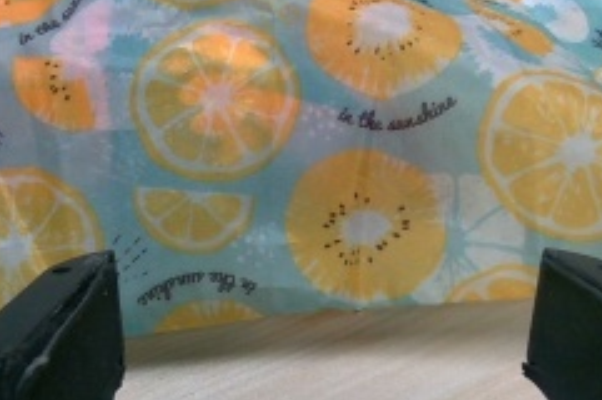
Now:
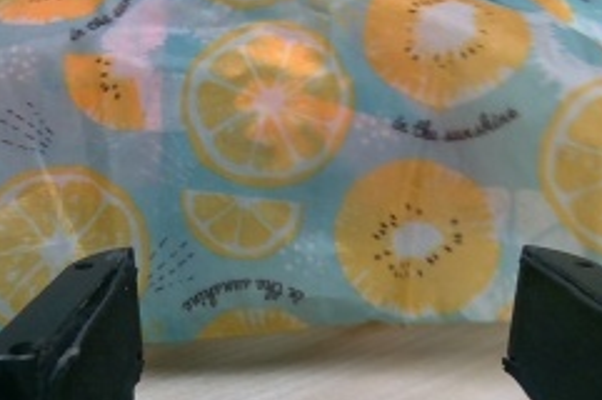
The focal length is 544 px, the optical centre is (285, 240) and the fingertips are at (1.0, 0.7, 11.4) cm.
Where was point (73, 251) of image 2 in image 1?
[28, 251]
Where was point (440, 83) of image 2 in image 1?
[382, 74]
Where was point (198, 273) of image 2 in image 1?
[152, 268]
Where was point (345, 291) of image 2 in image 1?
[297, 280]
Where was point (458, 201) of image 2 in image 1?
[404, 188]
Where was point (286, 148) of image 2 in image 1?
[234, 142]
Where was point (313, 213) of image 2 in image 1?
[264, 205]
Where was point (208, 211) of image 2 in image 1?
[160, 207]
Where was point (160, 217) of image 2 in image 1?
[113, 214]
